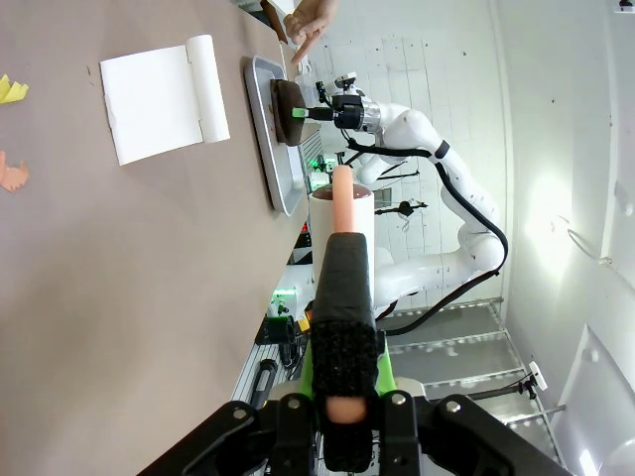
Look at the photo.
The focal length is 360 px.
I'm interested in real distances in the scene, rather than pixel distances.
point-to-point distance point [317, 389]–point [369, 25]: 12.7 ft
foreground pick, point [317, 389] vs point [369, 25]: point [317, 389]
Euclidean distance point [513, 339] to point [253, 255]: 13.2 ft
point [253, 255] camera depth: 2.1 ft
point [502, 36] depth estimate: 9.5 ft
straight-line distance point [449, 51] to point [245, 287]: 11.8 ft
